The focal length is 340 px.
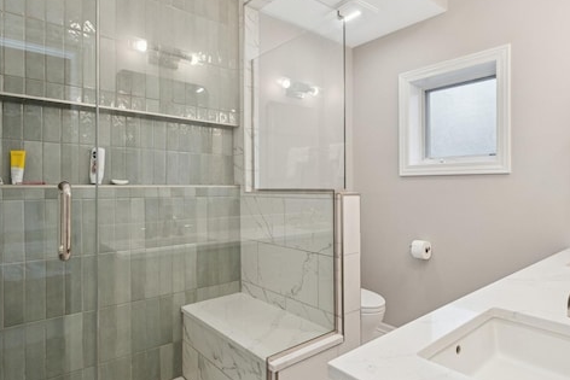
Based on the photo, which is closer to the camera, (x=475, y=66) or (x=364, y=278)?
(x=475, y=66)

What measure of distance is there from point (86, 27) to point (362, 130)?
1953mm

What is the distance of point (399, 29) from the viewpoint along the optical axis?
8.23ft

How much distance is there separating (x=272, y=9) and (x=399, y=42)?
1.02m

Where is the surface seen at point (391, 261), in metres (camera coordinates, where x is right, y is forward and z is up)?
(0.82, 2.56, -0.54)

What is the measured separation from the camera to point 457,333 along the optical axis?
2.69ft

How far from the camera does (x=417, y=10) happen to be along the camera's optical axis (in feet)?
7.26

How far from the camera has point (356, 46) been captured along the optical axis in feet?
9.37

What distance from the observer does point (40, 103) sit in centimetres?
172

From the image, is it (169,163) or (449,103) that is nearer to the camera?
(169,163)

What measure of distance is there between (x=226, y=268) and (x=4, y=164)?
1152mm

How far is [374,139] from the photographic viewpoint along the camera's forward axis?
271cm

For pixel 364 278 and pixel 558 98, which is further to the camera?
pixel 364 278

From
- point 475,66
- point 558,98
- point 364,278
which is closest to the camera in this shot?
point 558,98

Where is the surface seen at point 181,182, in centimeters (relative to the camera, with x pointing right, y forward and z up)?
(-58, 204, 4)

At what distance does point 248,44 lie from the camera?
214 centimetres

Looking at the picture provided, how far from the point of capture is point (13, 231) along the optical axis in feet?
5.33

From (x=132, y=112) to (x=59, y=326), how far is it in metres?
1.07

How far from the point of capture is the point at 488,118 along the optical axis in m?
2.16

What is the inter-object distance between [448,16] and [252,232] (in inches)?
76.1

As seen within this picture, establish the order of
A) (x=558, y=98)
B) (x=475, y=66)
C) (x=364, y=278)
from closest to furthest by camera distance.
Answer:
(x=558, y=98)
(x=475, y=66)
(x=364, y=278)

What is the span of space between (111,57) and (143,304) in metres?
1.29

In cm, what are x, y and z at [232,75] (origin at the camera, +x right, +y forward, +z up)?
(-31, 212, 70)
